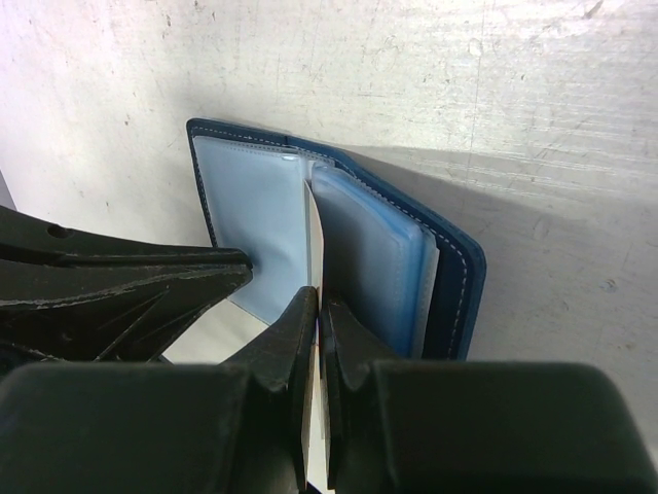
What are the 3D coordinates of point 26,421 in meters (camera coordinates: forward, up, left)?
(0.030, -0.013, 0.023)

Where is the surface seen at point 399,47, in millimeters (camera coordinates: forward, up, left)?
(115, 56, -21)

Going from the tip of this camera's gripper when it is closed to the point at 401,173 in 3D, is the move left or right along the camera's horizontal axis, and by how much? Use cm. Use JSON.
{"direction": "right", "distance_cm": 2.7}

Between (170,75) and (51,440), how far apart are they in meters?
0.199

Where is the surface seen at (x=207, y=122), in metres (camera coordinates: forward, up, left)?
(0.183, 0.055, 0.054)

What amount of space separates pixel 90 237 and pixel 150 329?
0.050m

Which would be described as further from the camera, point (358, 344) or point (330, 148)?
point (330, 148)

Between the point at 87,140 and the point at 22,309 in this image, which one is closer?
the point at 22,309

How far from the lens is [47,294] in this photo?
0.146m

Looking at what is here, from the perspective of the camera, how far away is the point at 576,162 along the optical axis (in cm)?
9.7

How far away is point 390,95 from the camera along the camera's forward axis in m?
0.122

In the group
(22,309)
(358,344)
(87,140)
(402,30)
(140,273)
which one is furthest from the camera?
(87,140)

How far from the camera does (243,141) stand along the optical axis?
165mm

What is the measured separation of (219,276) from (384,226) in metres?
0.099

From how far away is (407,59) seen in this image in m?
0.115

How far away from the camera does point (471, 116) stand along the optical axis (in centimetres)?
10.9

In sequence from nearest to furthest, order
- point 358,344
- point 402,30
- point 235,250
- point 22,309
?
point 358,344 < point 402,30 < point 22,309 < point 235,250

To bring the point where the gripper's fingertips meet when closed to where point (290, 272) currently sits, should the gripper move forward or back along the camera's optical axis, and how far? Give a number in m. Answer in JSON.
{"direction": "forward", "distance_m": 0.025}

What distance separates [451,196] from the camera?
0.122 meters

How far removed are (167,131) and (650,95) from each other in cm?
20.4

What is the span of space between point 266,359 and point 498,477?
58 millimetres

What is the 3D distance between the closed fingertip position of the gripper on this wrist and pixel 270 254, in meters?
0.040

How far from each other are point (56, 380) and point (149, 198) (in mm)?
250

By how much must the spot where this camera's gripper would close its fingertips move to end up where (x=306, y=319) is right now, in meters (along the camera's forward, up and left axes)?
(-0.039, -0.001, 0.003)

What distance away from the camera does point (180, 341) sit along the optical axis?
324 millimetres

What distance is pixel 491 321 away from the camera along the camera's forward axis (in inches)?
5.07

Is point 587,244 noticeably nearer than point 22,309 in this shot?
Yes
